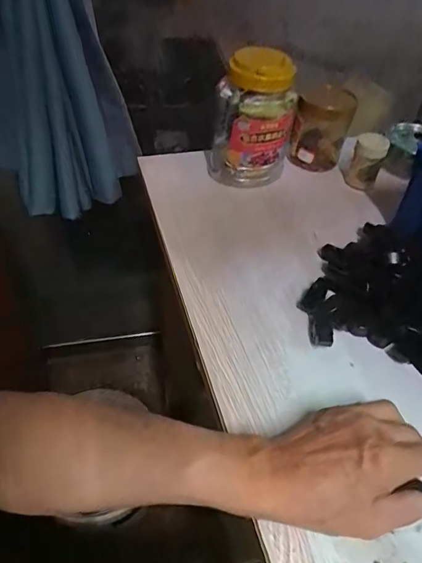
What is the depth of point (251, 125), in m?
0.55
